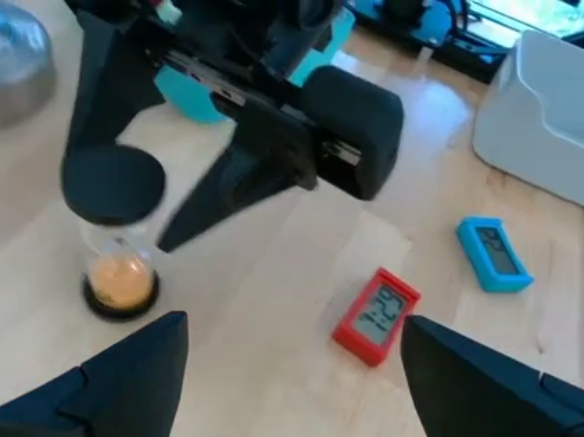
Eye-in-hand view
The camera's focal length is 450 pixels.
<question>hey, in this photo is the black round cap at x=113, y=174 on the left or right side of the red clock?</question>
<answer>left</answer>
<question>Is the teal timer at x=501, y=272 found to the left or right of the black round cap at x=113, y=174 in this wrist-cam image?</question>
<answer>right</answer>
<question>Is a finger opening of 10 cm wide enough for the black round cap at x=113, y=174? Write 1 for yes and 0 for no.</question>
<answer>1</answer>
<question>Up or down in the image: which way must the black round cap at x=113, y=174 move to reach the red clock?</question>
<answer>down</answer>
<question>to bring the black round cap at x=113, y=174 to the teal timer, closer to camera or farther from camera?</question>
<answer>farther</answer>
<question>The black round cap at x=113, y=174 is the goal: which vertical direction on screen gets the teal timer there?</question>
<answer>up</answer>
